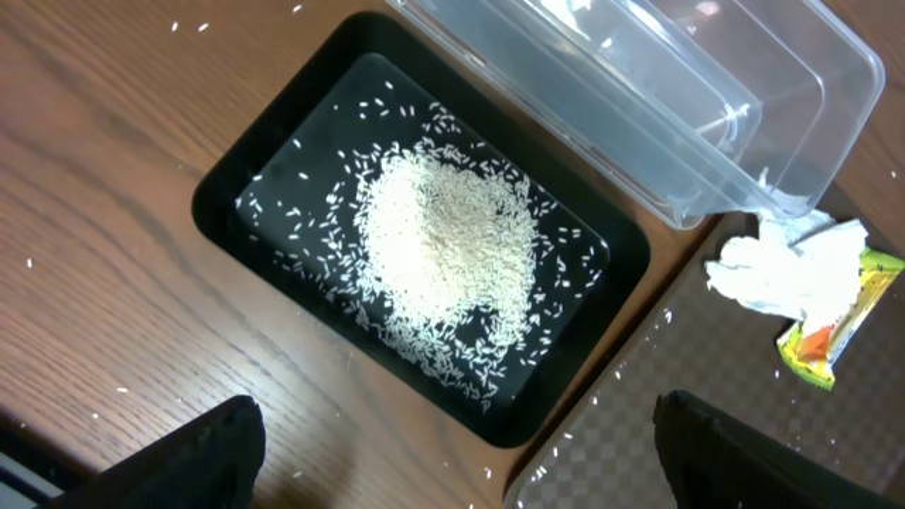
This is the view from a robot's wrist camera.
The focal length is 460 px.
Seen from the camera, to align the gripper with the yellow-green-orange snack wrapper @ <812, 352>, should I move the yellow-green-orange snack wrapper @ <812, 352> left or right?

Left.

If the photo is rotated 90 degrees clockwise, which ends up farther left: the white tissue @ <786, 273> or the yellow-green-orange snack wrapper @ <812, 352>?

The yellow-green-orange snack wrapper.

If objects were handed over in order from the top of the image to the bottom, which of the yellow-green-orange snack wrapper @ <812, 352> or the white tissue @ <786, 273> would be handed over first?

The white tissue.

